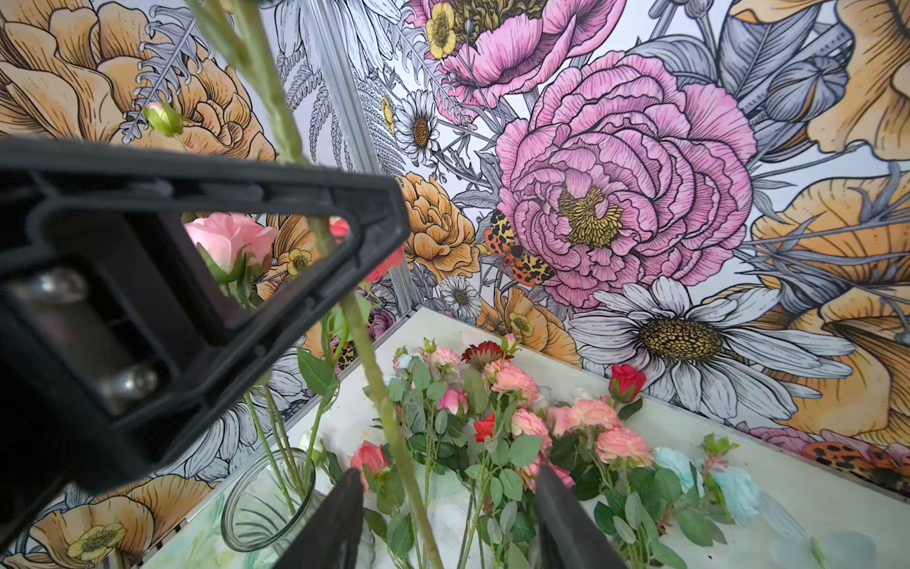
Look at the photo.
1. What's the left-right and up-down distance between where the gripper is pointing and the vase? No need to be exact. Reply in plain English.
Go 20 centimeters left and 27 centimeters down.
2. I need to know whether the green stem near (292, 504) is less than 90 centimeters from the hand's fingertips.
Yes.
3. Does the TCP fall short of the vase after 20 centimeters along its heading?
No.
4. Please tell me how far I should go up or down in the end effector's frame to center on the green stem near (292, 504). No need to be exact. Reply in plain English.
Shift 26 centimeters down.
